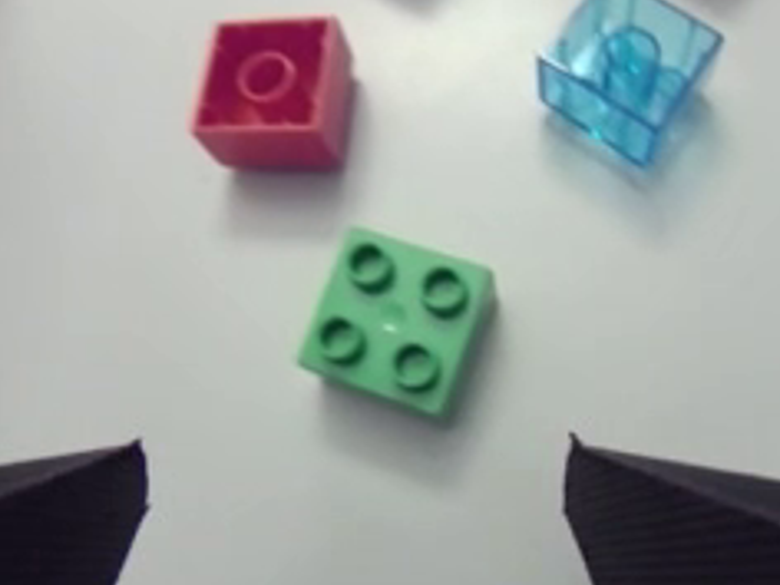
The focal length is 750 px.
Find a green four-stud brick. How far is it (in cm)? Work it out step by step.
Position in the image: (401, 322)
Edge pixels: (323, 292), (474, 349)
Size in the image = sqrt((474 - 323)^2 + (349 - 292)^2) = 161 px
Physical size: about 3.3 cm
Distance = focal length * physical size / size in the image = 750 * 3.3 / 161 = 15.4 cm
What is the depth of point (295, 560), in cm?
15.7
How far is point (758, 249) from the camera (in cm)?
15.3
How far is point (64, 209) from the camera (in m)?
0.200
